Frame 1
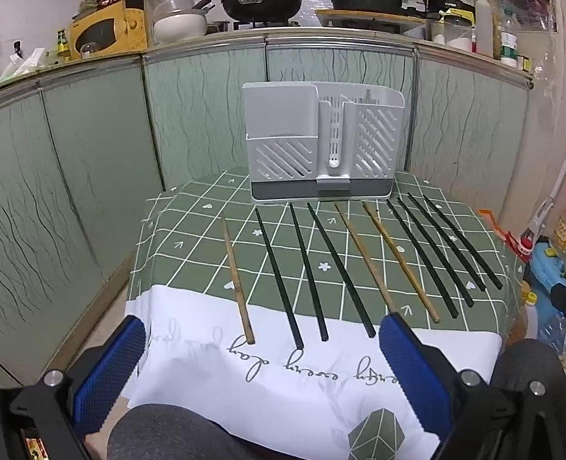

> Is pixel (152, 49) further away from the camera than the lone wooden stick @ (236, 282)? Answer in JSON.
{"estimate": true}
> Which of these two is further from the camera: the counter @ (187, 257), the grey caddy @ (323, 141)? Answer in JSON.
{"estimate": "grey caddy"}
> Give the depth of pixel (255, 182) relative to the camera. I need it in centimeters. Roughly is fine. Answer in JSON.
{"estimate_cm": 43}
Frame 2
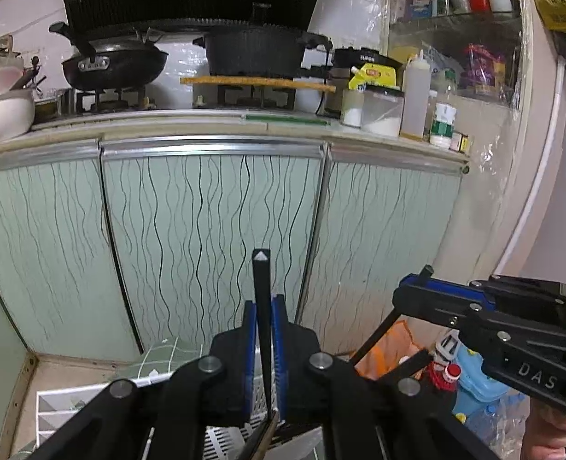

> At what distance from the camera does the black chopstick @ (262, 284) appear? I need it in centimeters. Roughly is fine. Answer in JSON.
{"estimate_cm": 11}
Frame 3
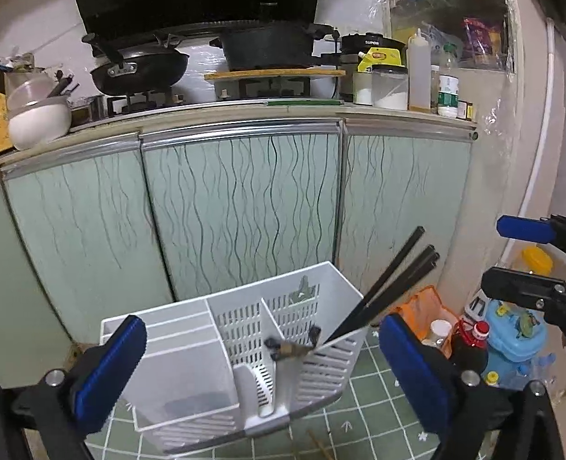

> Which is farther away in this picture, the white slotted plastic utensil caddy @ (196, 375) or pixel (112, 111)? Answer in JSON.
{"estimate": "pixel (112, 111)"}
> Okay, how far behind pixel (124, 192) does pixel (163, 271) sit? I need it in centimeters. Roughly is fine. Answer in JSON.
{"estimate_cm": 11}
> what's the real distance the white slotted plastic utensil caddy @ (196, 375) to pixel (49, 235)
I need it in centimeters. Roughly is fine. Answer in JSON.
{"estimate_cm": 67}
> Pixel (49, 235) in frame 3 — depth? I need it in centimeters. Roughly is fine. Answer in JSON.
{"estimate_cm": 57}
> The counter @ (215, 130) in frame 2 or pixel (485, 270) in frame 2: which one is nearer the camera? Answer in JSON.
{"estimate": "counter @ (215, 130) in frame 2"}
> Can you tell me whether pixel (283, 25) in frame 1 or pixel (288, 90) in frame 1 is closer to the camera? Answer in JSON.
{"estimate": "pixel (288, 90) in frame 1"}
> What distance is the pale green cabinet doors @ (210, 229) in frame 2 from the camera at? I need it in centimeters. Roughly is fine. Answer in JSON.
{"estimate_cm": 58}
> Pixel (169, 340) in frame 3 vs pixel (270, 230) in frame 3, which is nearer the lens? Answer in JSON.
{"estimate": "pixel (169, 340) in frame 3"}
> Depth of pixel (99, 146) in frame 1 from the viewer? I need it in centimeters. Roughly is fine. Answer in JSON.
{"estimate_cm": 69}
